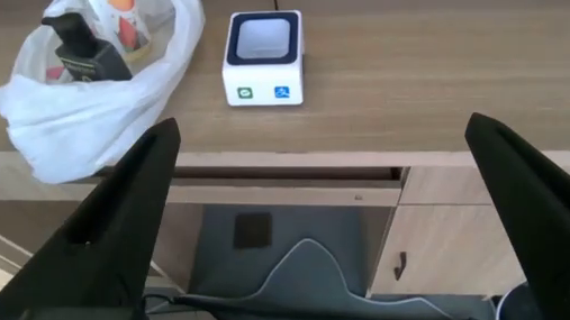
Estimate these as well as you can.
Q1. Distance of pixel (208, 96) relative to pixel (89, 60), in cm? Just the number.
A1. 15.1

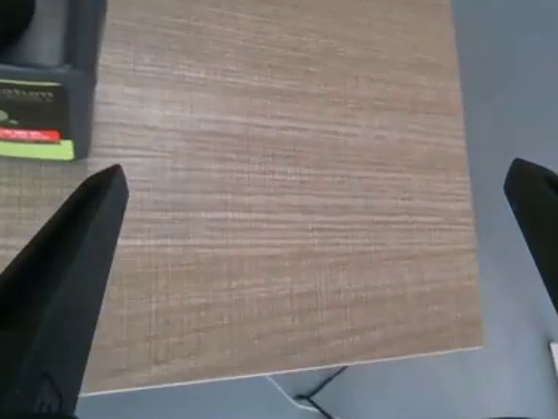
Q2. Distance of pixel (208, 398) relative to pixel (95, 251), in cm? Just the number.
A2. 89.9

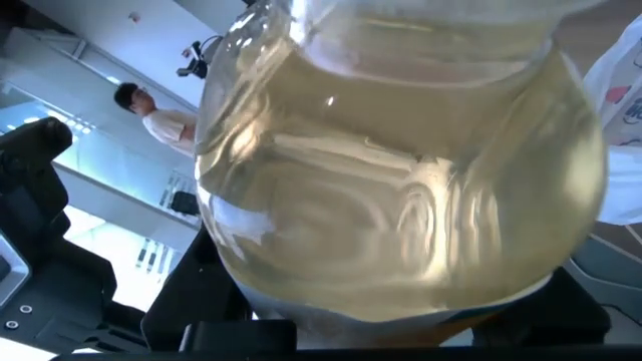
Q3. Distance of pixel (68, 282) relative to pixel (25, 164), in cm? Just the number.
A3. 10.8

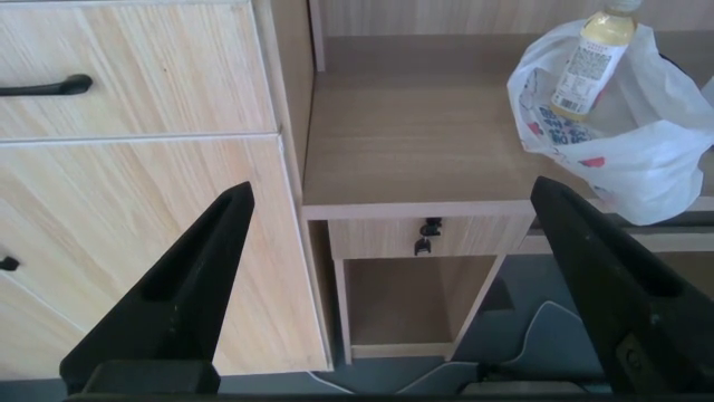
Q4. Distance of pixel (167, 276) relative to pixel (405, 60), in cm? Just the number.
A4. 70.5

